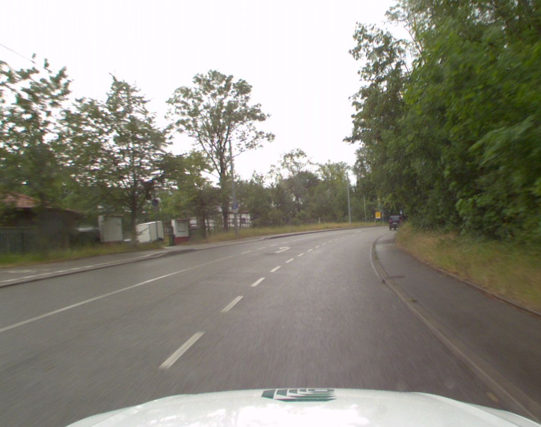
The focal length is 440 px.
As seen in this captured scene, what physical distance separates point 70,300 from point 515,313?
790 cm

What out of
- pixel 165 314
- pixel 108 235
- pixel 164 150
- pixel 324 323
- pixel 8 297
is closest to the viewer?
pixel 324 323

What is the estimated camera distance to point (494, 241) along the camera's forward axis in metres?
11.0

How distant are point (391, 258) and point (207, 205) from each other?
76.0 ft

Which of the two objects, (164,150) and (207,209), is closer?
(164,150)

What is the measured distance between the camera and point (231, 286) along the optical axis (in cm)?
1062

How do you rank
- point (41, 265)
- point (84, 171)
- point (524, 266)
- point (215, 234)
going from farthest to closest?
point (215, 234) → point (84, 171) → point (41, 265) → point (524, 266)

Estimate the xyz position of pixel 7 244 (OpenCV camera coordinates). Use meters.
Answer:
(-11.59, 1.36, 20.31)

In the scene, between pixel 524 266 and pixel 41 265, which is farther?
pixel 41 265

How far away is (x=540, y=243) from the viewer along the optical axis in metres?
8.76

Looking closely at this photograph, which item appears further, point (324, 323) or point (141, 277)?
point (141, 277)

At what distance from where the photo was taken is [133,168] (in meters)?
22.6

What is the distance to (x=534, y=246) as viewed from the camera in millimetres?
8053

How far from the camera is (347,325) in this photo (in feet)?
21.0

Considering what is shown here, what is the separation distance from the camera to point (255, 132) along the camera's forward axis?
44994 millimetres

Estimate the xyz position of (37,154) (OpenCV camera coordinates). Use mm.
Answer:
(-8783, -2206, 17405)

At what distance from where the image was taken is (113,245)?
2283cm

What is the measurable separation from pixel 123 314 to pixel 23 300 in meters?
2.78

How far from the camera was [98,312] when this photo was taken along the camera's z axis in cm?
761

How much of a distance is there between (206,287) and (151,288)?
1.24 meters

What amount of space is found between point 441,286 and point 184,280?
20.4 ft

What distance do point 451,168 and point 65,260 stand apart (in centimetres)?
1491

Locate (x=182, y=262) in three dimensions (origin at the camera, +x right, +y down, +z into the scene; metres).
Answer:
(-3.24, 1.80, 16.70)
